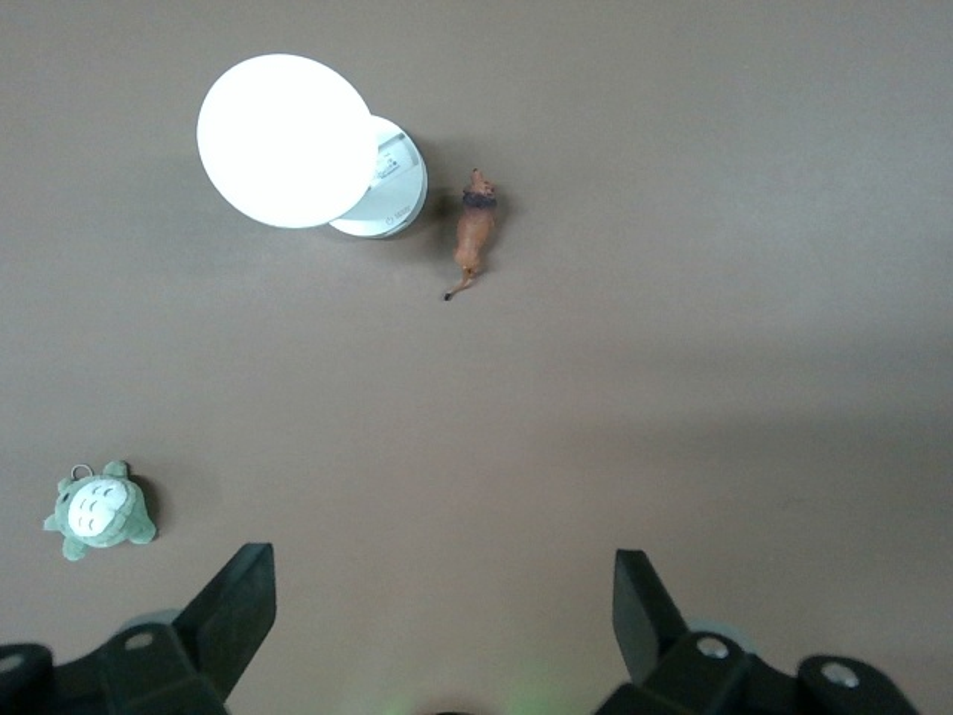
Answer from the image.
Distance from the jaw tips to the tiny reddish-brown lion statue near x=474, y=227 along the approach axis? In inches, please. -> 15.8
